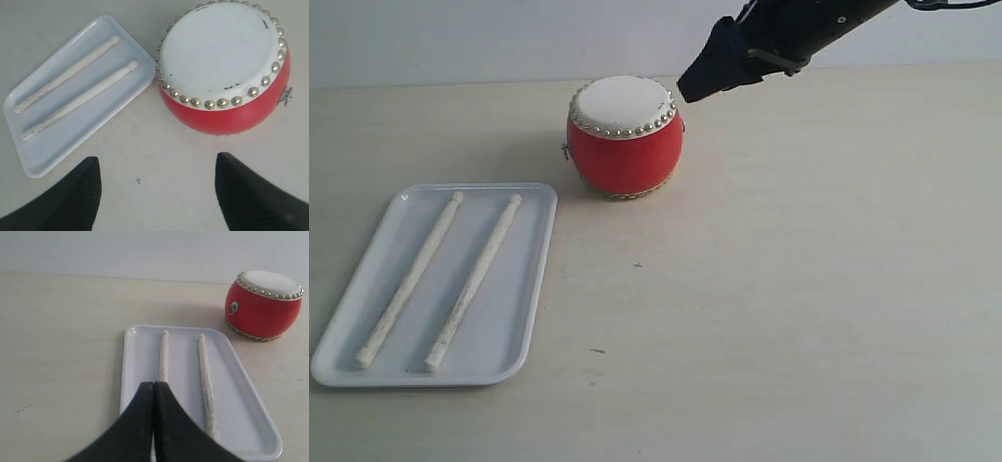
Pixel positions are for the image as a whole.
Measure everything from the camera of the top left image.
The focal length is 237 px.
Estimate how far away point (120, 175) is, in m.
0.321
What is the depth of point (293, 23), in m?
0.314
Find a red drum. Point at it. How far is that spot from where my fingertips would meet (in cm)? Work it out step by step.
Where the fingertips would meet: at (156, 172), depth ≈ 12.0 cm
Red drum: at (226, 67), depth ≈ 21.0 cm
Ahead = object depth - fingertip depth = 21.0 - 12.0 = 9.0 cm
Right of the fingertips ≈ 6.2 cm
Down from the fingertips ≈ -6.7 cm
Total distance = sqrt(ahead^2 + right^2 + down^2) = sqrt(9.0^2 + 6.2^2 + (-6.7)^2) = 12.8 cm
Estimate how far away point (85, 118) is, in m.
0.376
